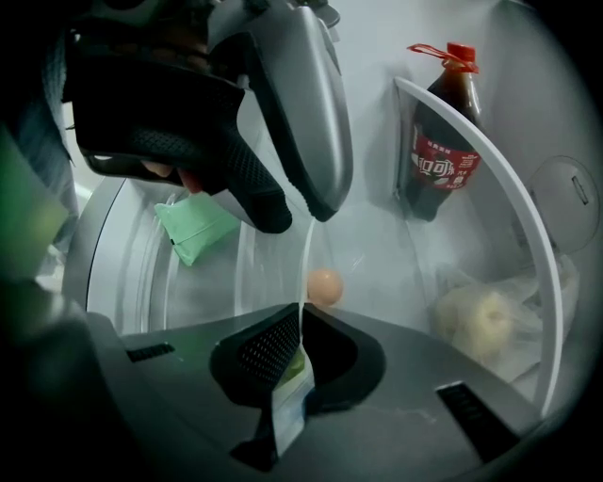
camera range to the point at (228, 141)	8 centimeters.
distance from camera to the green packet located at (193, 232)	19 centimeters.
